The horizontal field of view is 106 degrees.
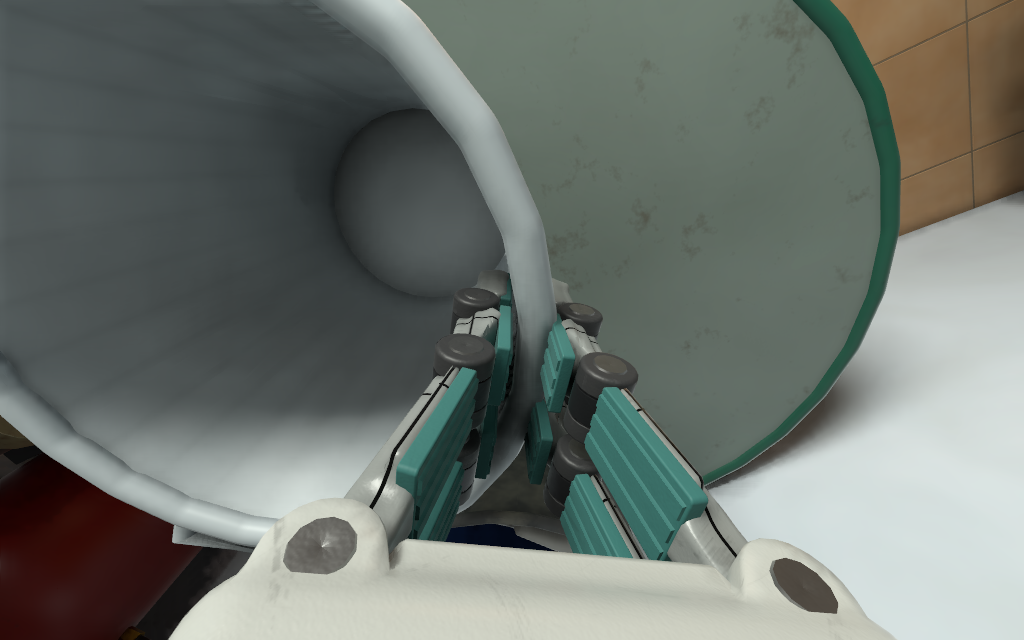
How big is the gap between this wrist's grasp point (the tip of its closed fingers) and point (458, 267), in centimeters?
22.9

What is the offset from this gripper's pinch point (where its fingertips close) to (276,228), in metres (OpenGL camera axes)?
(-0.173, 0.078, -0.134)

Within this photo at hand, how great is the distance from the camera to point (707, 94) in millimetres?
497

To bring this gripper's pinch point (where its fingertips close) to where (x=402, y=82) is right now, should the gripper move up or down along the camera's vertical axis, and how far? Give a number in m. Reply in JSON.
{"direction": "up", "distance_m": 0.140}

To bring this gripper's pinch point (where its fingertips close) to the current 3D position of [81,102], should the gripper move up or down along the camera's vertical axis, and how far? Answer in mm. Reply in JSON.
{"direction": "up", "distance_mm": 92}

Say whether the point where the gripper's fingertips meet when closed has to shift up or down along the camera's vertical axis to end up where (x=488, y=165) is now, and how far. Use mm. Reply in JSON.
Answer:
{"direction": "up", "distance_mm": 50}

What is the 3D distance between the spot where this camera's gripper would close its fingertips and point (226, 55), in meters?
0.175

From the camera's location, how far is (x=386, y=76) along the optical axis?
0.691 feet

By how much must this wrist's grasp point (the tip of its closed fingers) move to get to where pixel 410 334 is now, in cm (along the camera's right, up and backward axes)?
(-8.4, -0.1, -16.8)

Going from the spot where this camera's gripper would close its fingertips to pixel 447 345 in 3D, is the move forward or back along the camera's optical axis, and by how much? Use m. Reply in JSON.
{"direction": "back", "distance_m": 0.055}

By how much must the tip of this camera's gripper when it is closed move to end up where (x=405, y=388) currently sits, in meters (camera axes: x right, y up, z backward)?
(-0.071, -0.034, -0.105)

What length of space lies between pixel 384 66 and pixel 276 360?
182 mm

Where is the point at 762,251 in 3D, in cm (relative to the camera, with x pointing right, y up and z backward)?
(36.8, 10.1, -57.1)

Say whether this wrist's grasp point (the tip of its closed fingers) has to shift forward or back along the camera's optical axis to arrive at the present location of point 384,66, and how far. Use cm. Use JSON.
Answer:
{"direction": "forward", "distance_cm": 3.0}

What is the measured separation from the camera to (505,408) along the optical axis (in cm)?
13.4

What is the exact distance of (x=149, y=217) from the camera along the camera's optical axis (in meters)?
0.196

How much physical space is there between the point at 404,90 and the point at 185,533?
0.885 ft

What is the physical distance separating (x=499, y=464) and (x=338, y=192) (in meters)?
0.301

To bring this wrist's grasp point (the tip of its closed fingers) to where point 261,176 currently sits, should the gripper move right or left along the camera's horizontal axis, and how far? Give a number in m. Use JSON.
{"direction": "left", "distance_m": 0.167}

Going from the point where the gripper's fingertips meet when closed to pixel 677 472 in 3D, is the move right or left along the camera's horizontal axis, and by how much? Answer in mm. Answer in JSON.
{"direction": "right", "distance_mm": 28}
